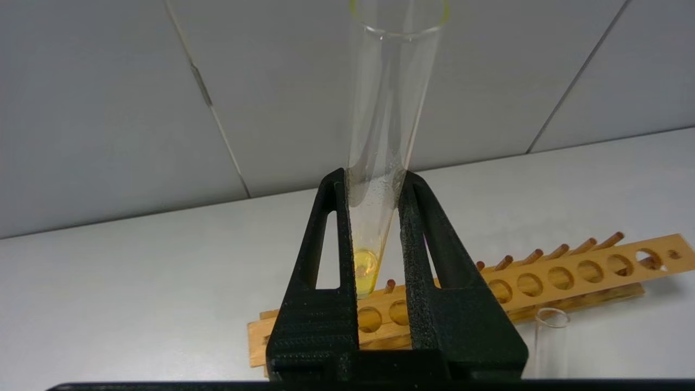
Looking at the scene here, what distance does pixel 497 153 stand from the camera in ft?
1.647

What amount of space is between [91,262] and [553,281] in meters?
0.521

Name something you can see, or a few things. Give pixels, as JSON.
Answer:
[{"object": "clear tube", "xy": [390, 82]}]

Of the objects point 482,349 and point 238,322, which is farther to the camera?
point 238,322

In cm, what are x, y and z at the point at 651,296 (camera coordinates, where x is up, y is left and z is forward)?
(-11.6, -34.7, 39.1)

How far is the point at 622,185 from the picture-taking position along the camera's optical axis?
1.566 ft

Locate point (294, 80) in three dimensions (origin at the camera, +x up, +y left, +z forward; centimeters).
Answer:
(11.2, 5.0, 34.9)

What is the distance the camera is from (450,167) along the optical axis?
19.80 inches

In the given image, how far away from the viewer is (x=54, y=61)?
28.4 cm

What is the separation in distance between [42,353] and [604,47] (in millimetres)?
693

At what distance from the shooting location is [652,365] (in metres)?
0.352

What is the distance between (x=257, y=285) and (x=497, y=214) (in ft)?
1.037

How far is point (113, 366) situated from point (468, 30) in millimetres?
495

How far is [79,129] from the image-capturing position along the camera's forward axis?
0.342 meters

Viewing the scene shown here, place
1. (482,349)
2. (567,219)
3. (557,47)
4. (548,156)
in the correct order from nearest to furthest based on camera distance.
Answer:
1. (482,349)
2. (557,47)
3. (567,219)
4. (548,156)

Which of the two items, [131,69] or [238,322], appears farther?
[238,322]

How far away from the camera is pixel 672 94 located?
0.468 m

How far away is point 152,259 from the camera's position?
1.419ft
